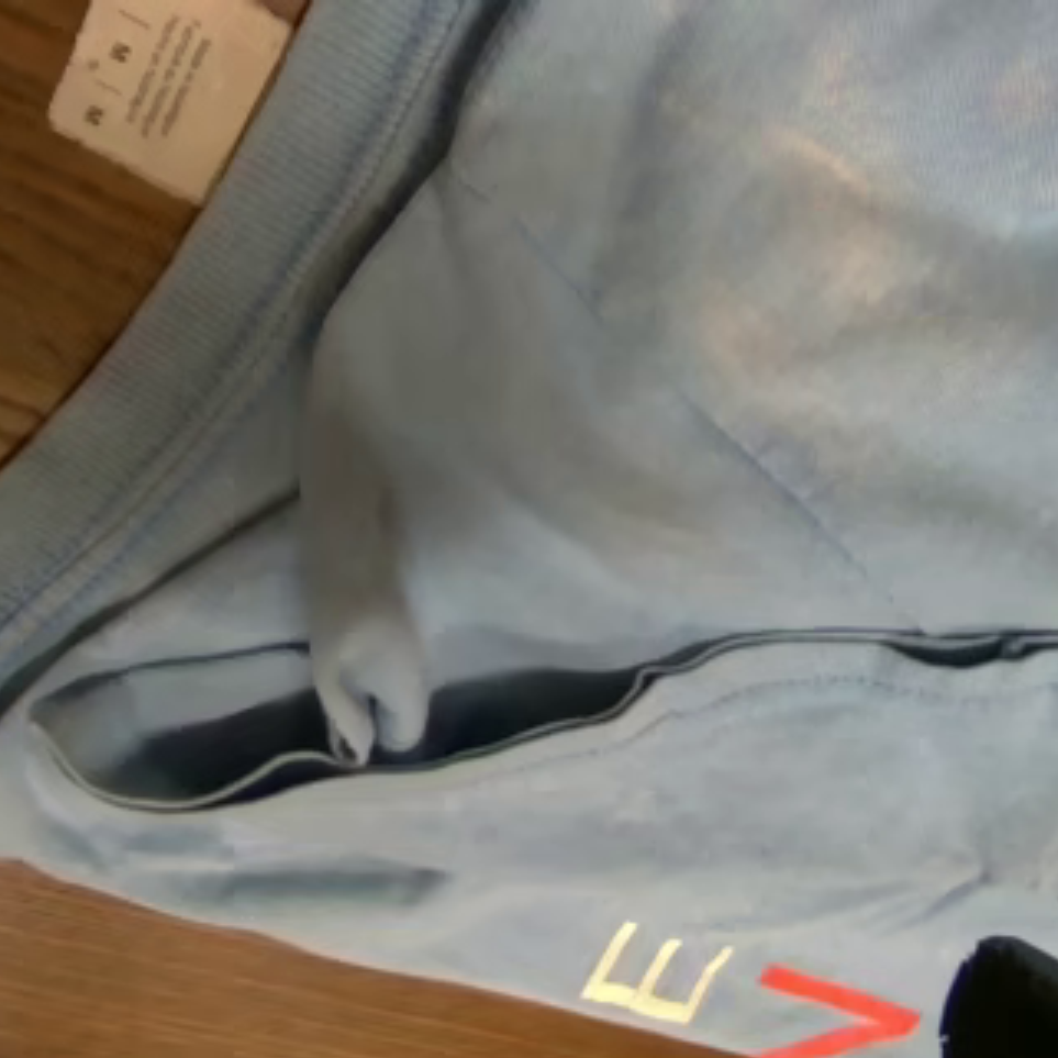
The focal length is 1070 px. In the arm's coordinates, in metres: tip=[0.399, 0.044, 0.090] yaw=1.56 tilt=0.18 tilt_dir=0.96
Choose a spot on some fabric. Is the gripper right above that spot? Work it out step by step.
Fabric: pixel (726, 561)
Where the gripper would land: (358, 497)
Offset right in the image ≈ 0.063 m
Offset up in the image ≈ -0.014 m
Image right, in the arm's axes = (cos(yaw), sin(yaw)) = (cos(1.56), sin(1.56)) = (0.011, 1.000)
Image up, in the arm's axes = (-sin(yaw), cos(yaw)) = (-1.000, 0.011)
Move = offset right × image right + offset up × image up = 0.063 × (0.011, 1.000) + (-0.014) × (-1.000, 0.011) = (0.015, 0.063) m
Target = tip + move = (0.399, 0.044) + (0.015, 0.063) = (0.414, 0.107) m
Length of the move = √(0.015² + 0.063²) = 0.065 m
Lined up (within 0.02 m)? 0.065 ≥ 0.02, so no
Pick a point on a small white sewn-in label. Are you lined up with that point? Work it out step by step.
Small white sewn-in label: pixel (176, 60)
Where the gripper would land: (358, 497)
Offset right in the image ≈ -0.022 m
Offset up in the image ≈ 0.064 m
Image right, in the arm's axes = (cos(yaw), sin(yaw)) = (cos(1.56), sin(1.56)) = (0.011, 1.000)
Image up, in the arm's axes = (-sin(yaw), cos(yaw)) = (-1.000, 0.011)
Move = offset right × image right + offset up × image up = -0.022 × (0.011, 1.000) + 0.064 × (-1.000, 0.011) = (-0.064, -0.021) m
Target = tip + move = (0.399, 0.044) + (-0.064, -0.021) = (0.335, 0.023) m
Length of the move = √((-0.064)² + (-0.021)²) = 0.067 m
Lined up (within 0.02 m)? 0.067 ≥ 0.02, so no
